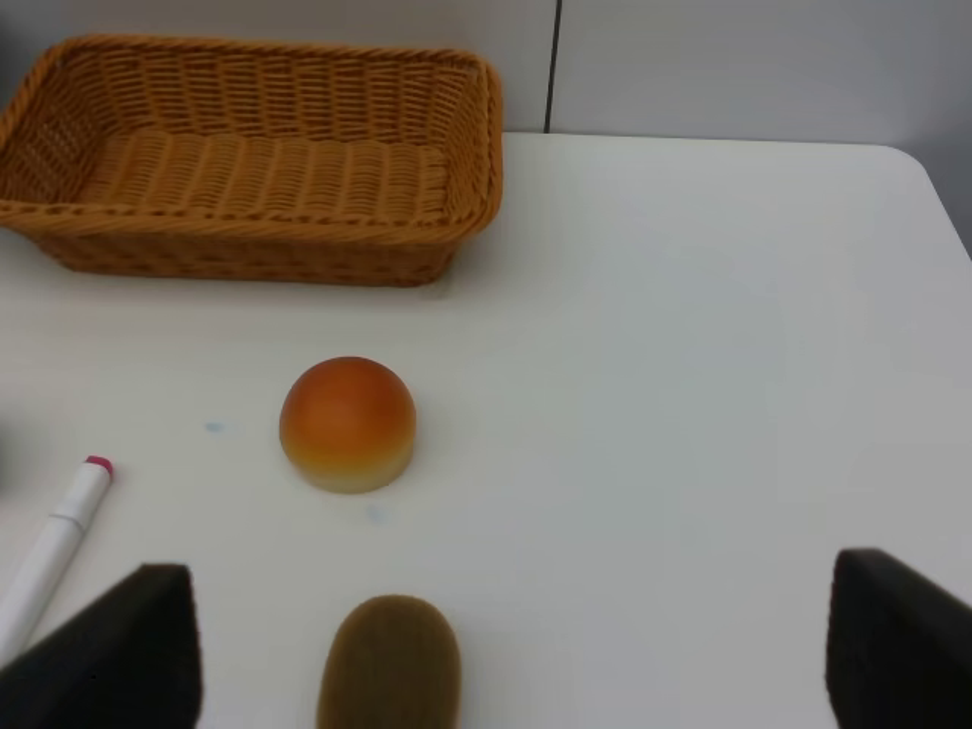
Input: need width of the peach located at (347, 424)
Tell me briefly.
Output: About 6.5 cm across.
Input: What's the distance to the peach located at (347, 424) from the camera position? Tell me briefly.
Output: Depth: 42.6 cm.
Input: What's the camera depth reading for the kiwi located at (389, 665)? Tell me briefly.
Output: Roughly 34.7 cm from the viewpoint.
